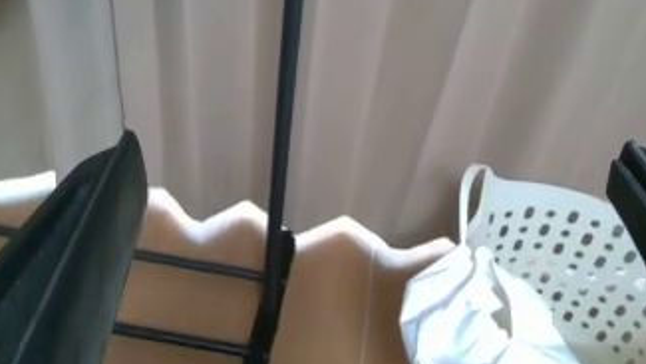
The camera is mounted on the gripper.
**Question:** Estimate depth: the point at [595, 357].
**Answer:** 1082 mm

**Question:** Depth to the point at [404, 38], please.
**Answer:** 1006 mm

**Question:** In terms of depth, which comes first from the camera: the point at [305, 267] or the point at [472, 78]?
**Answer:** The point at [472, 78]

